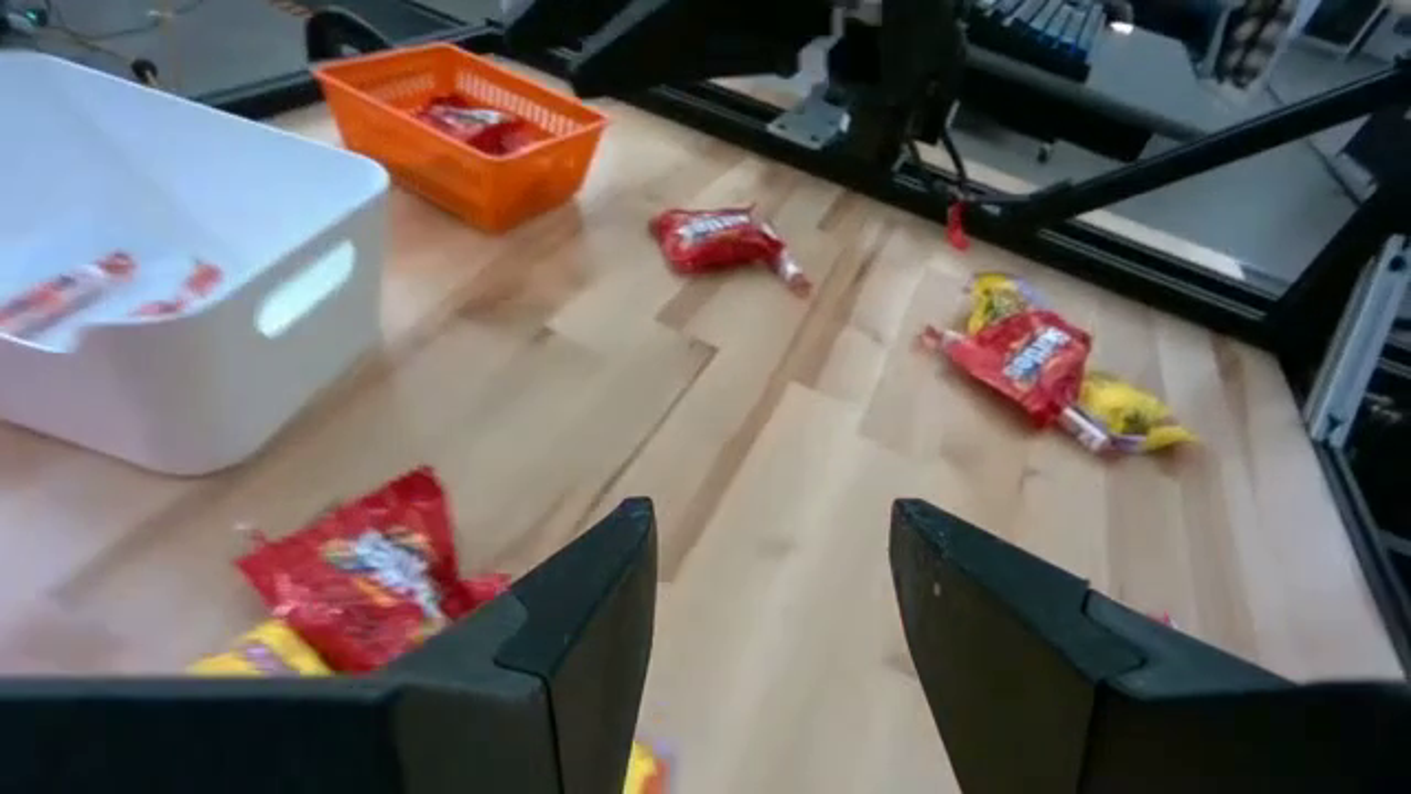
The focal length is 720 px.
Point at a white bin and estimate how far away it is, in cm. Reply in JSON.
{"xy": [144, 175], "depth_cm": 34.0}
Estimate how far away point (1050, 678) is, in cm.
6.5
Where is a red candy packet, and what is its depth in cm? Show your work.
Pixel: (713, 241)
Edges: (650, 229), (787, 253)
Apparent span = √((787 − 650)² + (253 − 229)²) = 139 px
Physical span ≈ 9.3 cm
Distance from the camera = focal length × physical span / apparent span = 720 × 9.3 / 139 = 48.2 cm
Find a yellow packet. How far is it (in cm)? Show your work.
Pixel: (1125, 409)
Edges: (1079, 395), (1176, 443)
Apparent span = √((1176 − 1079)² + (443 − 395)²) = 108 px
Physical span ≈ 6.0 cm
Distance from the camera = focal length × physical span / apparent span = 720 × 6.0 / 108 = 40.0 cm
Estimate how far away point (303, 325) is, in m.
0.282
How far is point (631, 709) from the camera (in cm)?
8.8
